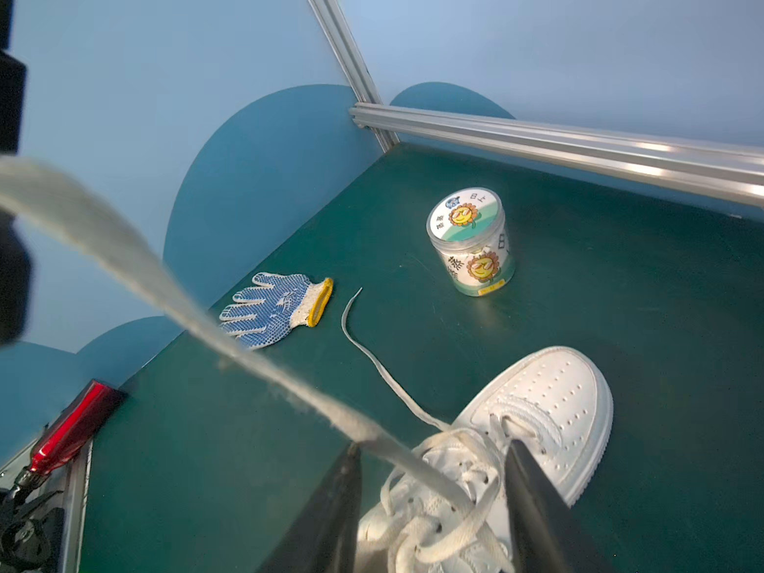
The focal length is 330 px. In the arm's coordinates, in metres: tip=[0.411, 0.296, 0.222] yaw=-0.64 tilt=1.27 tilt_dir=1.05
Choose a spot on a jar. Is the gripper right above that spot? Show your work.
Jar: pixel (468, 231)
Going straight down, the gripper lands at: (526, 551)
Gap right in the picture ≈ 0.004 m
Gap up in the picture ≈ 0.227 m
Picture right, in the arm's axes = (cos(yaw), sin(yaw)) = (cos(-0.64), sin(-0.64)) = (0.802, -0.597)
Picture up, in the arm's axes = (-sin(yaw), cos(yaw)) = (0.597, 0.802)
Move = gap right · picture right + gap up · picture up = 0.004 · (0.802, -0.597) + 0.227 · (0.597, 0.802) = (0.139, 0.180) m
Goal = tip + move = (0.411, 0.296) + (0.139, 0.180) = (0.550, 0.476) m
Length of the move = √(0.139² + 0.180²) = 0.227 m
Lined up (within 0.02 m)? 0.227 ≥ 0.02, so no
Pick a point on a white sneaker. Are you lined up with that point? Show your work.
White sneaker: pixel (428, 543)
Going straight down, the gripper lands at: (526, 551)
Gap right in the picture ≈ -0.038 m
Gap up in the picture ≈ -0.004 m
Picture right, in the arm's axes = (cos(yaw), sin(yaw)) = (cos(-0.64), sin(-0.64)) = (0.802, -0.597)
Picture up, in the arm's axes = (-sin(yaw), cos(yaw)) = (0.597, 0.802)
Move = gap right · picture right + gap up · picture up = -0.038 · (0.802, -0.597) + (-0.004) · (0.597, 0.802) = (-0.033, 0.019) m
Goal = tip + move = (0.411, 0.296) + (-0.033, 0.019) = (0.378, 0.315) m
Length of the move = √((-0.033)² + 0.019²) = 0.038 m
Lined up (within 0.02 m)? 0.038 ≥ 0.02, so no
